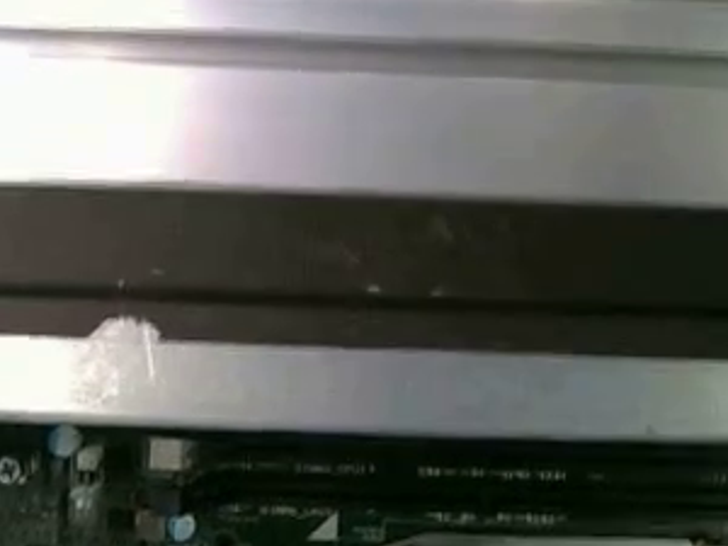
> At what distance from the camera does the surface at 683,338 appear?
Around 7.4 centimetres
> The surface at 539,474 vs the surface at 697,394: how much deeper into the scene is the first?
Around 14.6 centimetres
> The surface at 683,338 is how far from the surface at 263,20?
Around 19.9 centimetres
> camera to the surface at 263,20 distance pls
Around 25.3 centimetres
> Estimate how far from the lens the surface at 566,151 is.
Around 24.5 centimetres
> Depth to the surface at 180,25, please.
Around 25.3 centimetres
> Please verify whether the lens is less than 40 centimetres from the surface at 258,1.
Yes
